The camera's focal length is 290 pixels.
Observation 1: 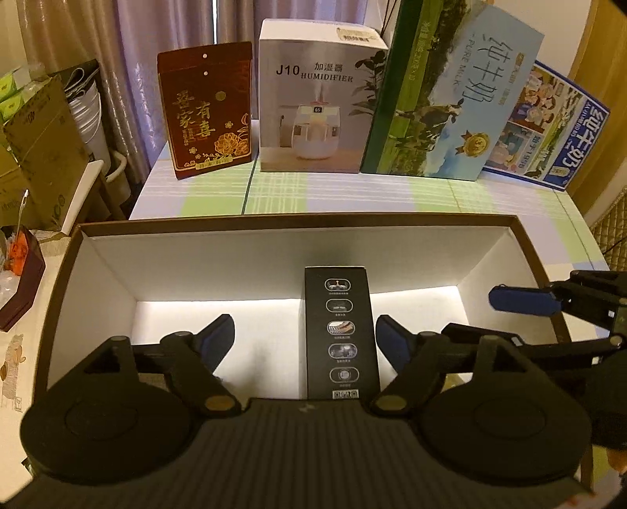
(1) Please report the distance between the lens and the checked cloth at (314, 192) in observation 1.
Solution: Approximately 36.1 cm.
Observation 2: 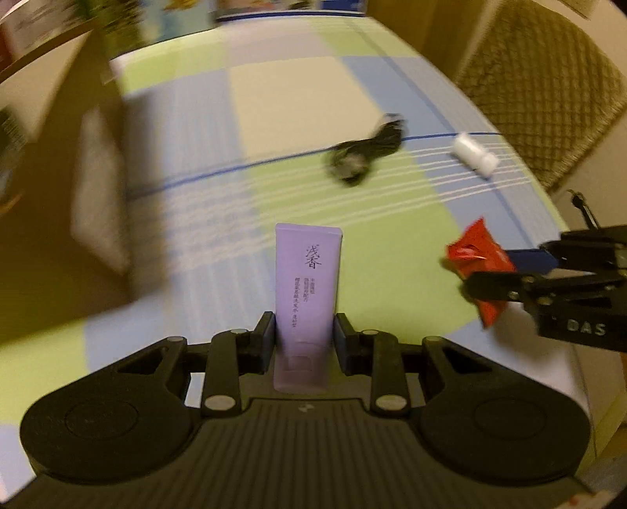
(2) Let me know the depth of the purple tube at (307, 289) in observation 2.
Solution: I'd say 13.3 cm.
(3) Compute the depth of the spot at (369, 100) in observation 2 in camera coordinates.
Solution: The depth is 28.4 cm.
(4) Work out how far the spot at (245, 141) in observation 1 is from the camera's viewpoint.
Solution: Its depth is about 35.6 cm.
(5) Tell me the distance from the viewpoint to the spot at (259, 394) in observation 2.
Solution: Depth: 14.4 cm.
